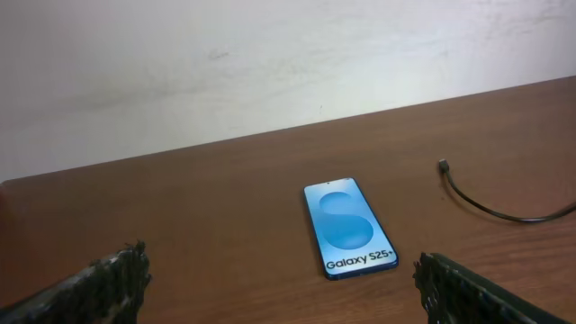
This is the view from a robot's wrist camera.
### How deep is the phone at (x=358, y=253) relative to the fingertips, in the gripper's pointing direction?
About 161 mm.

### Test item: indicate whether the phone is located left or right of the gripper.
Right, no doubt.

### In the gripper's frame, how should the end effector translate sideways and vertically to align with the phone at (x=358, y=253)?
Shift 73 mm to the right and 147 mm down.

